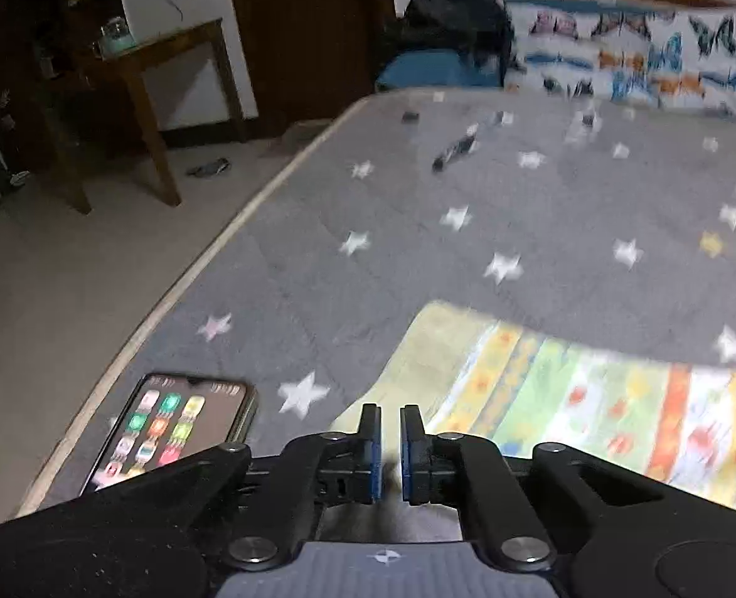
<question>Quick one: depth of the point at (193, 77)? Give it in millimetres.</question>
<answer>about 2399 millimeters</answer>
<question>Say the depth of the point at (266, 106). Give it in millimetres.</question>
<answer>about 2427 millimeters</answer>
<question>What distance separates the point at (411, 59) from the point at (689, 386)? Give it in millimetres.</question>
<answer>about 1365 millimeters</answer>
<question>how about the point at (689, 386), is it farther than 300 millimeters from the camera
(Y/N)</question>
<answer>N</answer>
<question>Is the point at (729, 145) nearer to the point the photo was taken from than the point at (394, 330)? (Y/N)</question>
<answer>N</answer>
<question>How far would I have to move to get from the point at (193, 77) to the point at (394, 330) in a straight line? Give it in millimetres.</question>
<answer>about 2725 millimeters</answer>
